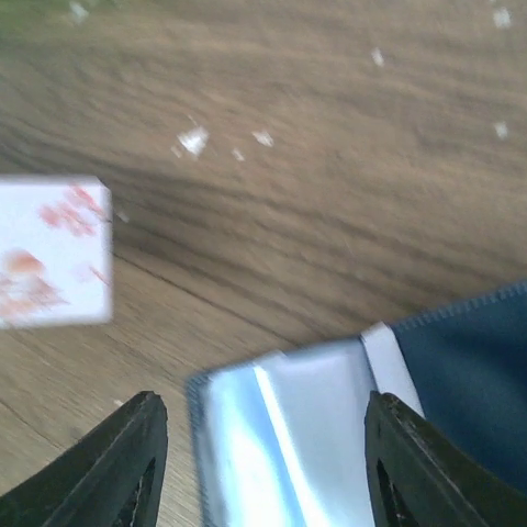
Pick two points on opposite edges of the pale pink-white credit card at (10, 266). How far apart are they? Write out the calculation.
Physical size ≈ 5.4 cm
Edges: (10, 178), (10, 326)
Size in pixels = 326 − 178 = 148 px
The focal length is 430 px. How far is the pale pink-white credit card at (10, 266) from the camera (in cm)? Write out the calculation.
Depth = focal length × physical size / size in pixels = 430 × 5.4 / 148 = 15.7 cm
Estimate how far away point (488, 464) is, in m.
0.147
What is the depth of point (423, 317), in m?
0.165
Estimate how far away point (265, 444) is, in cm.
17.2
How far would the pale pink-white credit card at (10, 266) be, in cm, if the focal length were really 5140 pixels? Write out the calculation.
Depth = focal length × physical size / size in pixels = 5140 × 5.4 / 148 = 187.5 cm
